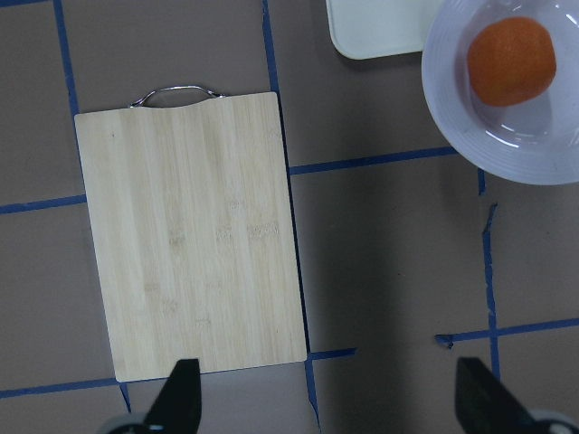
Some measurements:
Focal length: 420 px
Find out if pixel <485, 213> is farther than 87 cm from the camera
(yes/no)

no

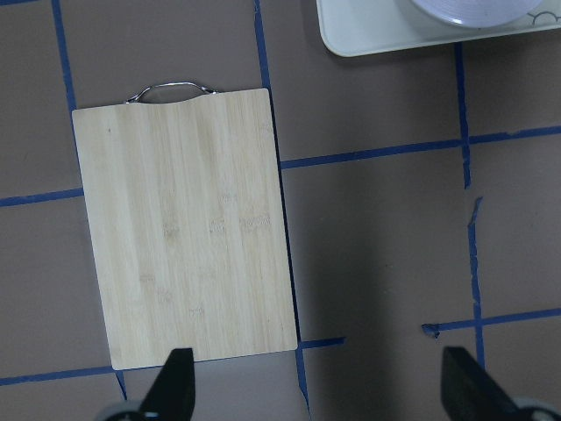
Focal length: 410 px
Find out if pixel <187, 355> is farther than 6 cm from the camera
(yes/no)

yes

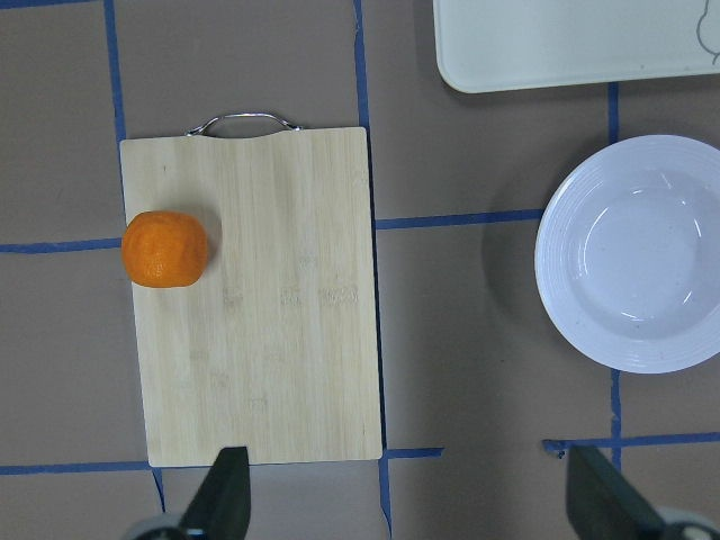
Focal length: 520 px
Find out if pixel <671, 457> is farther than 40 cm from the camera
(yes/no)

yes

